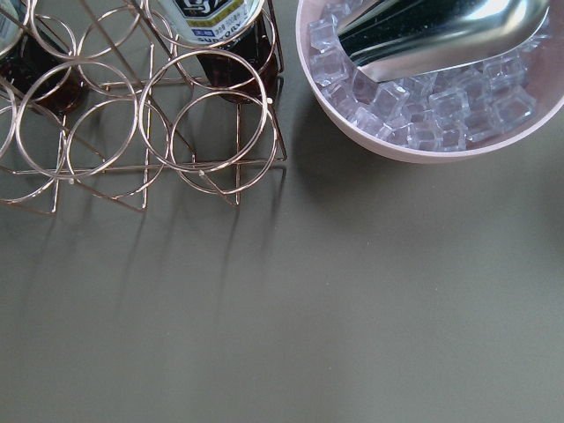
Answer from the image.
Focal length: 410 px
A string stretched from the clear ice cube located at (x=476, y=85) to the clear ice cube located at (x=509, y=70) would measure 2.6 centimeters.
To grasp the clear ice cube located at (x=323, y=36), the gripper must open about 2.0 centimeters.
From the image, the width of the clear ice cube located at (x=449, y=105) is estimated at 2.6 centimeters.
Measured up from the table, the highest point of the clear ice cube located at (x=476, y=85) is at 6.5 centimeters.
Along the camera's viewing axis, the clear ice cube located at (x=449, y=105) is 31.4 centimeters out.
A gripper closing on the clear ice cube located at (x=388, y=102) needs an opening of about 2.2 centimeters.
